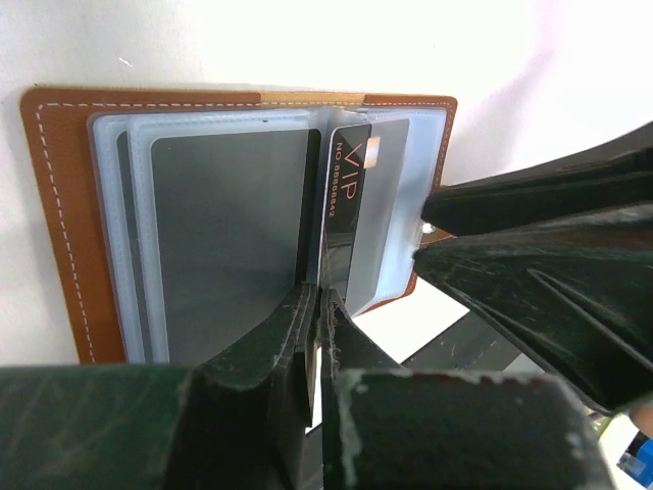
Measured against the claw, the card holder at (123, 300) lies left.
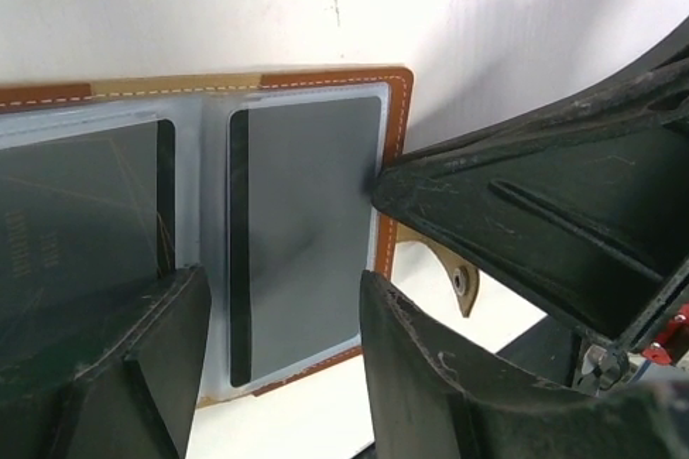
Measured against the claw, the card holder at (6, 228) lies left.
